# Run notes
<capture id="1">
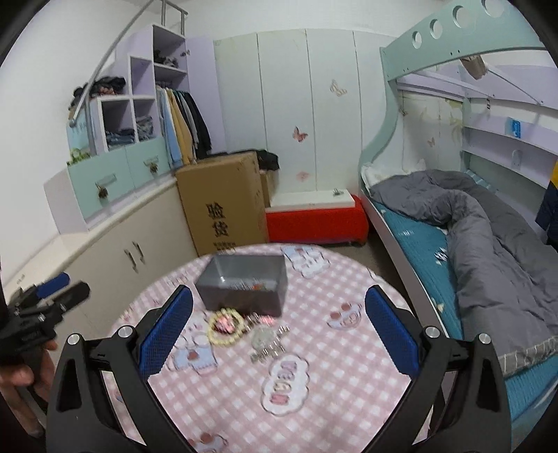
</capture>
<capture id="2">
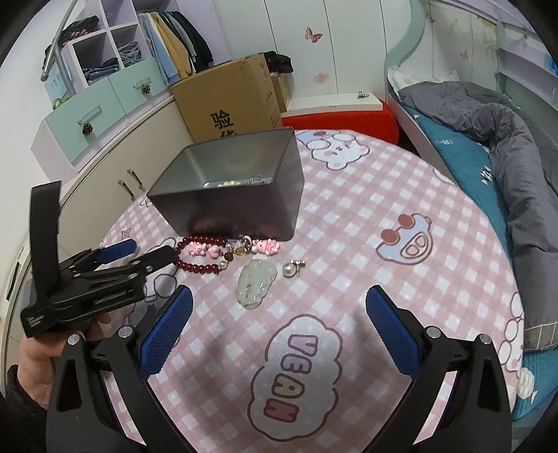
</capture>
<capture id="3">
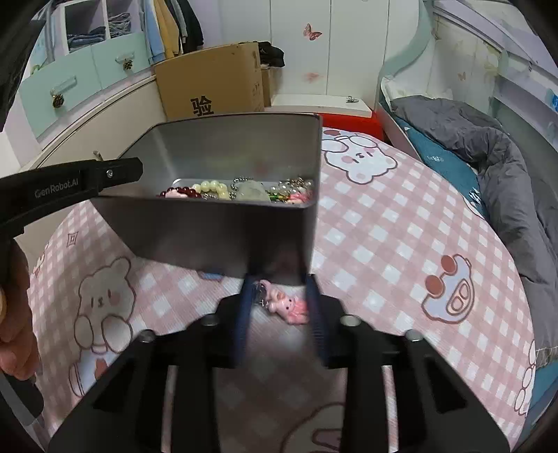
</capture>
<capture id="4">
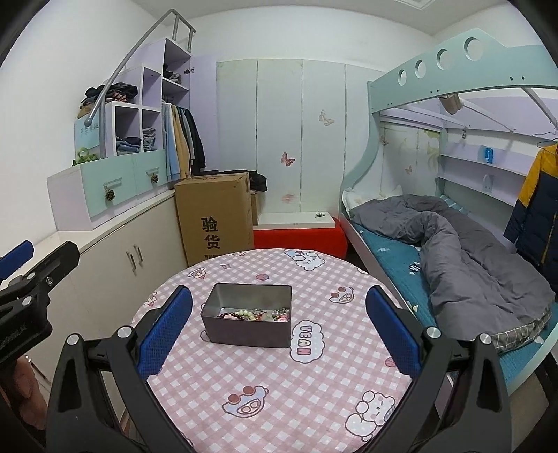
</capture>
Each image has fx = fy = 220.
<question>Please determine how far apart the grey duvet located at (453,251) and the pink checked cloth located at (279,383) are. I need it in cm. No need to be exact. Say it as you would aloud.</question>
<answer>ninety-six centimetres</answer>
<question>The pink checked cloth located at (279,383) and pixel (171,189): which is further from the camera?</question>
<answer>pixel (171,189)</answer>
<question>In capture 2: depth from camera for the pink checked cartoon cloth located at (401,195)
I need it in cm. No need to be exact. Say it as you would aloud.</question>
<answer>twenty centimetres</answer>
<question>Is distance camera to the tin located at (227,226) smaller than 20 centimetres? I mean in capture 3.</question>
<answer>yes</answer>
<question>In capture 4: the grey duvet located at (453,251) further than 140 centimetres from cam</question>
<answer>no</answer>
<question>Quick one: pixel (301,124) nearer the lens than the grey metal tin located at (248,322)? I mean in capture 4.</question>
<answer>no</answer>
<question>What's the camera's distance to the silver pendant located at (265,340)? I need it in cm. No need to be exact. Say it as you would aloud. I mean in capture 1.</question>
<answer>thirty centimetres</answer>
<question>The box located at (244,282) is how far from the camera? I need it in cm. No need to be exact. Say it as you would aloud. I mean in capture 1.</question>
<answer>forty-three centimetres</answer>
